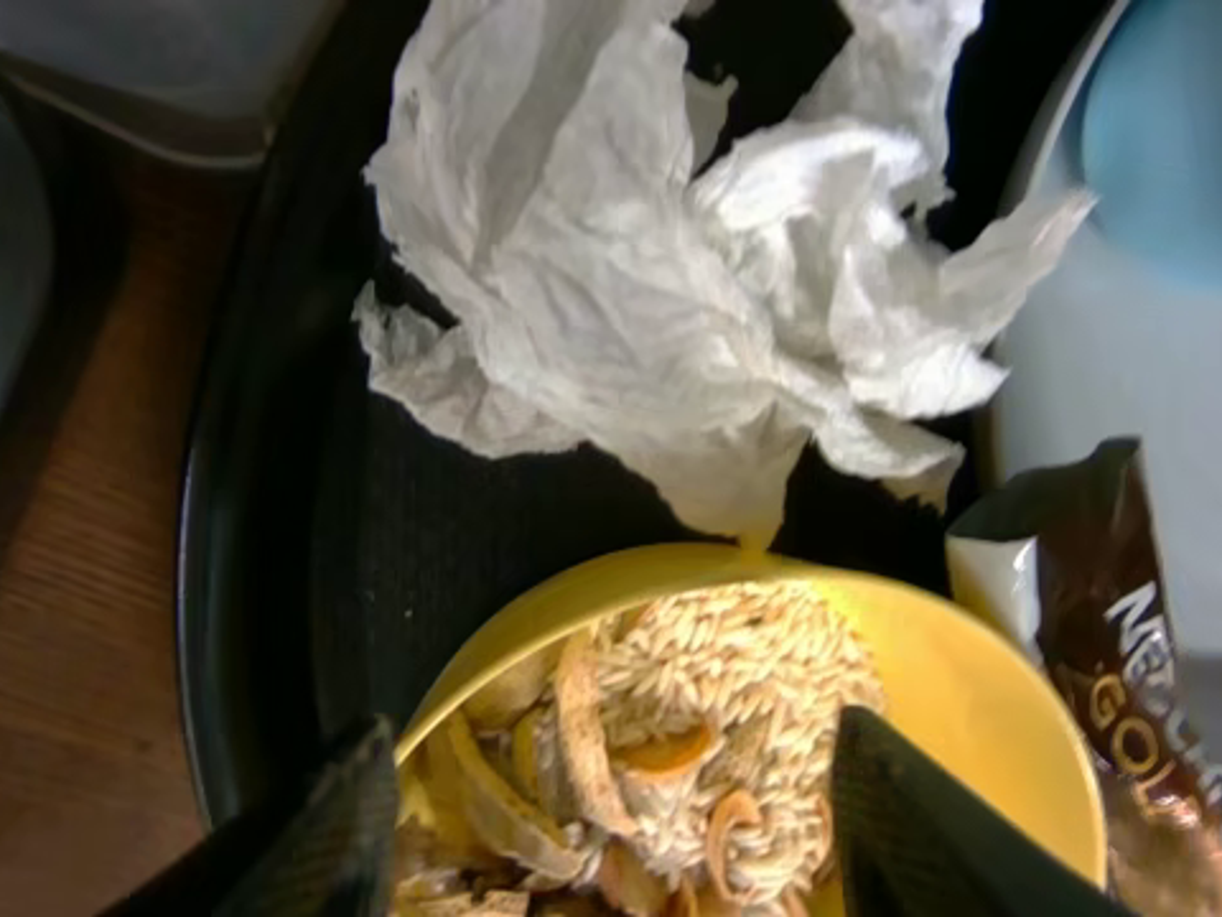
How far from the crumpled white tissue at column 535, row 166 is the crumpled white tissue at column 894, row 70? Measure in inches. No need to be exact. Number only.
2

